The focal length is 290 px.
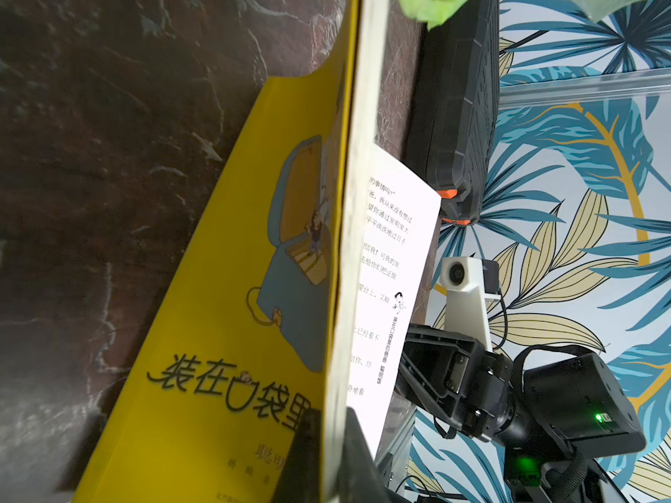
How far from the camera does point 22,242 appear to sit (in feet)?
0.311

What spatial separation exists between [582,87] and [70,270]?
879mm

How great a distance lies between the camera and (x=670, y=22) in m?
0.487

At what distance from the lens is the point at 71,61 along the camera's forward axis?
9.9 cm

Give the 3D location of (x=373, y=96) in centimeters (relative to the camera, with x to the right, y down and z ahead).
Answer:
(0.8, -3.0, 6.1)

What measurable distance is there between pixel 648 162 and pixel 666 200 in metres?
0.076

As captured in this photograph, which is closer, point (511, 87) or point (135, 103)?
point (135, 103)

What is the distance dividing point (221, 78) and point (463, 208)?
1.716ft

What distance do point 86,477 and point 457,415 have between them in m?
0.236

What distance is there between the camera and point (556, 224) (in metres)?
0.654

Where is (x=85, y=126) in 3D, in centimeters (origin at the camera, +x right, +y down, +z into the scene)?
(-9.3, -4.4, 10.5)

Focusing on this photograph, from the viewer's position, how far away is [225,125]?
0.156 metres

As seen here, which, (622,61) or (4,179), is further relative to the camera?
(622,61)

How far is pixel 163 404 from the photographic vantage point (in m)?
0.118

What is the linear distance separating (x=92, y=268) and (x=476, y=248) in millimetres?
755

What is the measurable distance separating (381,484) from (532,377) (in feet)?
0.898

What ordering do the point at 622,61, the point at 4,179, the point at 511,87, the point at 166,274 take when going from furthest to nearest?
the point at 511,87 > the point at 622,61 > the point at 166,274 > the point at 4,179

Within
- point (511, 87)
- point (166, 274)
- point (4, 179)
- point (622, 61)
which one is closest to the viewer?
point (4, 179)

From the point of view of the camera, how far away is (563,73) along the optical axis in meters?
0.626

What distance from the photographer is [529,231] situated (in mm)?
677

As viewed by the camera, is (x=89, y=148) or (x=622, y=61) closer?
(x=89, y=148)

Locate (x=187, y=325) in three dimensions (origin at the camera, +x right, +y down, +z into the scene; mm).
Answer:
(-66, 31, 128)

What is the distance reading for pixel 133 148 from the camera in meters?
0.120
